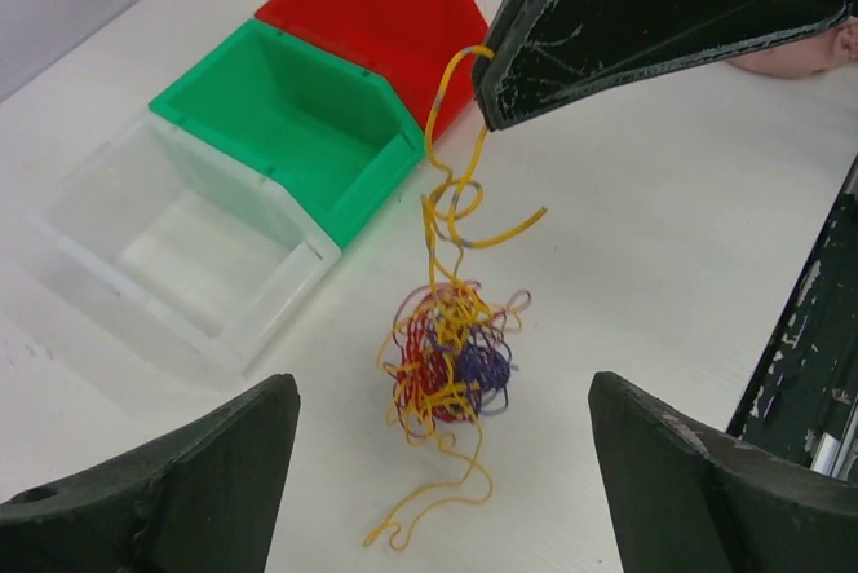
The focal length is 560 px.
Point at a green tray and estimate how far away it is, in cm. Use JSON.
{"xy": [282, 104], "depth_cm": 51.7}
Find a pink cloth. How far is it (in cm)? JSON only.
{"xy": [857, 39], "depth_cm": 51.3}
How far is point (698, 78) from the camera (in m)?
0.527
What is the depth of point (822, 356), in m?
0.404
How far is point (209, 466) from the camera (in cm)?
9.2
